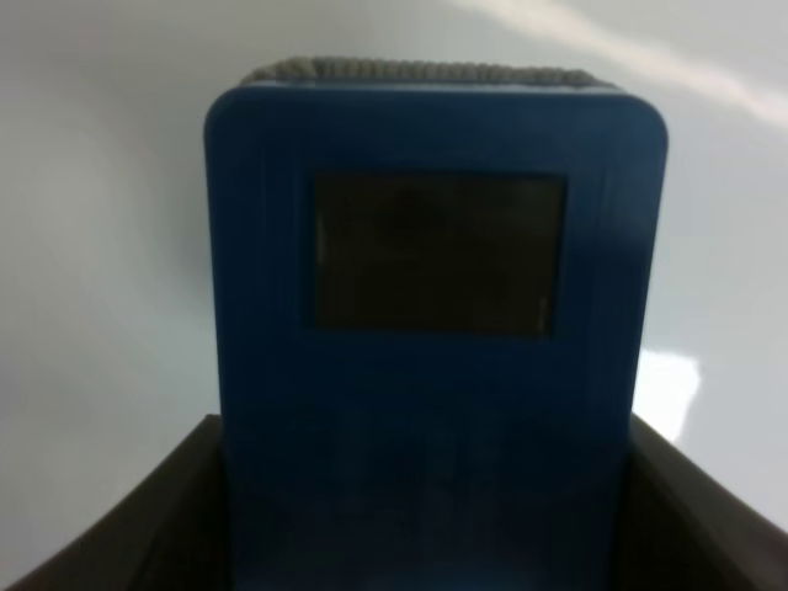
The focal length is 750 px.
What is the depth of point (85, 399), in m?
0.203
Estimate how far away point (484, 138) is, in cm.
8.5
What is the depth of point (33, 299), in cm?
19.6
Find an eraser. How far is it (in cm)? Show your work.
Pixel: (437, 346)
Edges: (217, 332), (640, 332)
Span in the image = 640 - 217 = 423 px
Actual span ≈ 5.2 cm
Distance = focal length · actual span / span in the image = 750 · 5.2 / 423 = 9.2 cm
